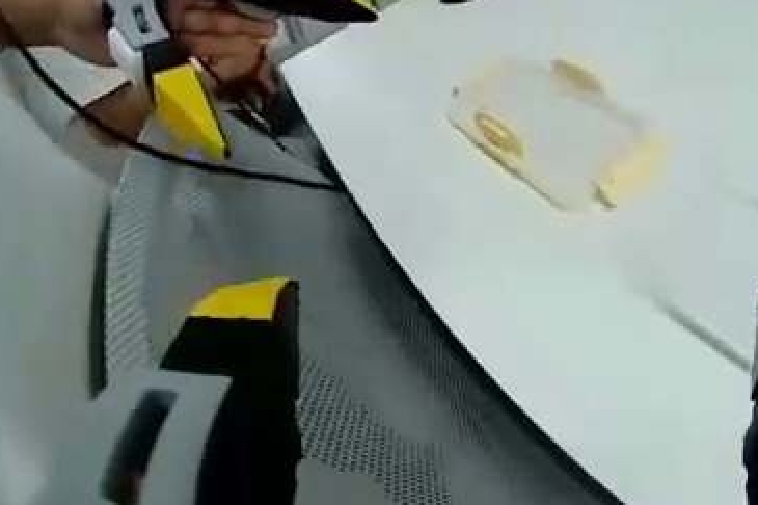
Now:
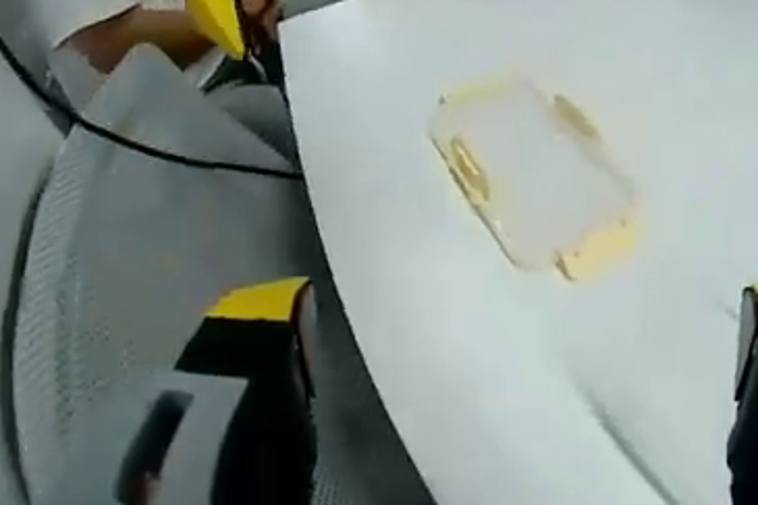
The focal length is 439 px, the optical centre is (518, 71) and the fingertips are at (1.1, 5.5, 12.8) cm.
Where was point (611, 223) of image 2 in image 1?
[630, 156]
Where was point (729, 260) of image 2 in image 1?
[746, 166]
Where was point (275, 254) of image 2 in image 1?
[339, 256]
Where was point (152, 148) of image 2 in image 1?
[208, 164]
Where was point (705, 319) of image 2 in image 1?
[739, 216]
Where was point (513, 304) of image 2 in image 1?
[562, 242]
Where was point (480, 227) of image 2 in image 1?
[518, 184]
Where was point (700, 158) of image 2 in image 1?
[696, 89]
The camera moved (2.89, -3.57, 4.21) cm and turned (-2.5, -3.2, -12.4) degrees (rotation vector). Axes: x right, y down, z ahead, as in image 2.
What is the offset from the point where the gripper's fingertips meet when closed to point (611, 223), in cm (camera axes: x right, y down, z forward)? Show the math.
Same point in image 1: (630, 156)
Lens distortion: too large to triangulate
Estimated depth ≈ 29.4 cm
Right of the camera ≈ 6.6 cm
Down from the camera ≈ 10.8 cm
From the fingertips = (right, down, depth) - fingertips = (6.6, 10.8, 29.4) - (1.1, 5.5, 12.8) = (5.5, 5.3, 16.6) cm
Between the fingers? no
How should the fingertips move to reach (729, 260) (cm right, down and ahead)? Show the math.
Same point in image 1: (746, 166)
Lens distortion: too large to triangulate
Estimated depth ≈ 26.4 cm
Right of the camera ≈ 15.0 cm
Down from the camera ≈ 13.4 cm
From the fingertips = (right, down, depth) - fingertips = (15.0, 13.4, 26.4) - (1.1, 5.5, 12.8) = (13.9, 7.9, 13.6) cm
Between the fingers? no
